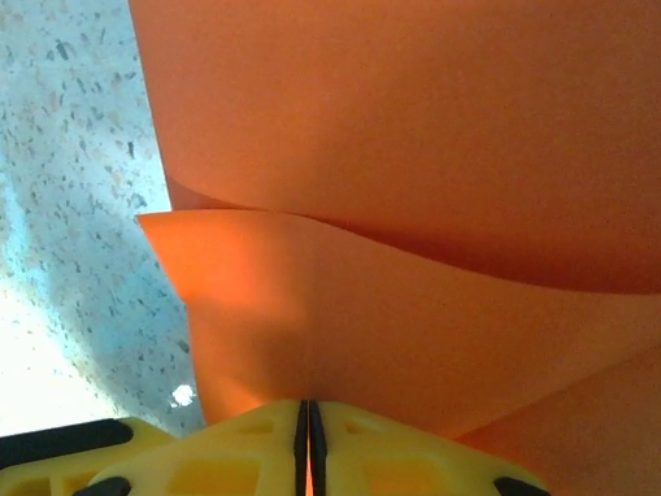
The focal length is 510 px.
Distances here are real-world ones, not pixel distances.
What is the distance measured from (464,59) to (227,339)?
0.065 meters

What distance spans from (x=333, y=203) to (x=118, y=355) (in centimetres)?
10.0

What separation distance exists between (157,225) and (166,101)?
24 millimetres

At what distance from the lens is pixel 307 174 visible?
77 millimetres

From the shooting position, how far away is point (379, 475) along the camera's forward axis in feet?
0.233

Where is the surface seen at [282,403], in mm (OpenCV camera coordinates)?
(-8, 26, 86)

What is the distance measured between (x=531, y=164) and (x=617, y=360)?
0.026 metres

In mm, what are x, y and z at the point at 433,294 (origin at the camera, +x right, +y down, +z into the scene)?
(14, 6, 70)

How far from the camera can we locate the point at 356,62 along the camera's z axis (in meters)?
0.068

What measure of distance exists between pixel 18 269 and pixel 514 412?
0.167 metres

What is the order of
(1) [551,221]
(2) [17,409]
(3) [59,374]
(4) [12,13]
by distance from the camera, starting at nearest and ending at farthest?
(1) [551,221]
(4) [12,13]
(3) [59,374]
(2) [17,409]

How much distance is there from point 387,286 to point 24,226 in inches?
5.26

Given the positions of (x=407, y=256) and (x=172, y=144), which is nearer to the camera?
(x=407, y=256)

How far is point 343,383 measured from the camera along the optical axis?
8.5 centimetres

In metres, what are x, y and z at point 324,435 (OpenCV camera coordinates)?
(-0.001, 0.027, 0.074)

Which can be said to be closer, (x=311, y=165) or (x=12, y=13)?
(x=311, y=165)

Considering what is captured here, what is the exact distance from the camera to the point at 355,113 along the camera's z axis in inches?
2.75

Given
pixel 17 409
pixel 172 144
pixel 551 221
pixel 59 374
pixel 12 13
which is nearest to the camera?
pixel 551 221

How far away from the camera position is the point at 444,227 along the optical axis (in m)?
0.069

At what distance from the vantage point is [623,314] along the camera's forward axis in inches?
2.37

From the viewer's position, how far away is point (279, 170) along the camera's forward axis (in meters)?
0.080

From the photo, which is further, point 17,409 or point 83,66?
point 17,409

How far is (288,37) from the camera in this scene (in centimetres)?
7.2
